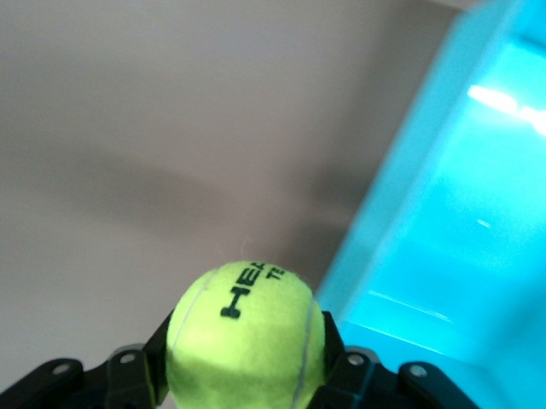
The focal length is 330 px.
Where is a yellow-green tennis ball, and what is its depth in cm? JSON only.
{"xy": [245, 336], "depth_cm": 10.3}
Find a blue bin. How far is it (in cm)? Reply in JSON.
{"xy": [435, 280], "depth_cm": 33.1}
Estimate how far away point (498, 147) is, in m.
0.282
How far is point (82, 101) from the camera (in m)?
0.282
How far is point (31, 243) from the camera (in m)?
0.333
